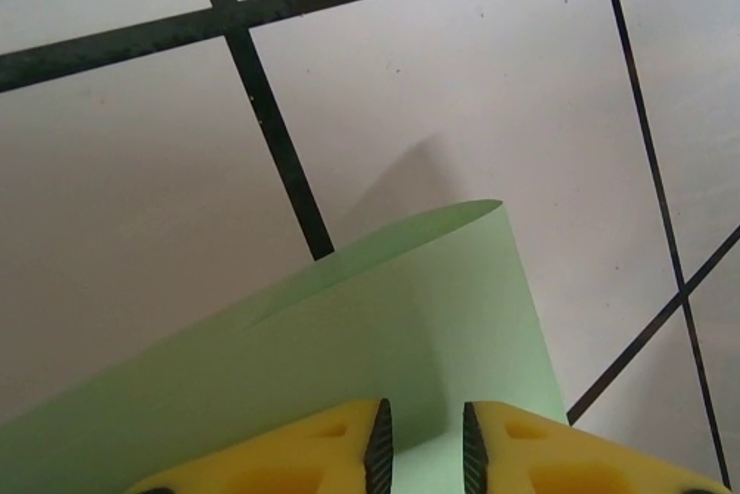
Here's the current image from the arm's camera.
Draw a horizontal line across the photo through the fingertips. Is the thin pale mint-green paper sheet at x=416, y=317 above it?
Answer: Yes.
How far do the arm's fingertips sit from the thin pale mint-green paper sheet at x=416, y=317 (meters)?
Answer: Estimated at 0.017 m.
